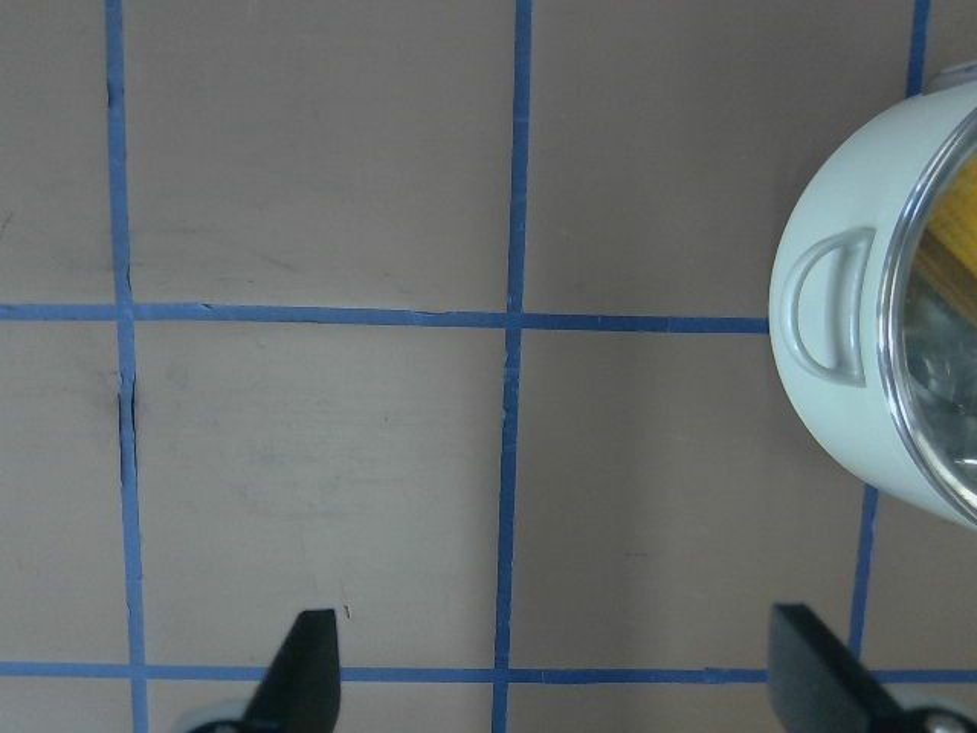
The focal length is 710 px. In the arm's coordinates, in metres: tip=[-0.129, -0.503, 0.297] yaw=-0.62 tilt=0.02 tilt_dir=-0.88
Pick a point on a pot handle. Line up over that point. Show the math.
Pot handle: pixel (857, 240)
Going straight down, the gripper lands at: (501, 408)
Error right in the picture ≈ 0.161 m
Error up in the picture ≈ 0.095 m
Picture right, in the arm's axes = (cos(yaw), sin(yaw)) = (cos(-0.62), sin(-0.62)) = (0.814, -0.581)
Picture up, in the arm's axes = (-sin(yaw), cos(yaw)) = (0.581, 0.814)
Move = error right × picture right + error up × picture up = 0.161 × (0.814, -0.581) + 0.095 × (0.581, 0.814) = (0.186, -0.016) m
Goal = tip + move = (-0.129, -0.503) + (0.186, -0.016) = (0.057, -0.519) m
Length of the move = √(0.186² + (-0.016)²) = 0.187 m
Already lined up (within 0.02 m)? 0.187 ≥ 0.02, so no
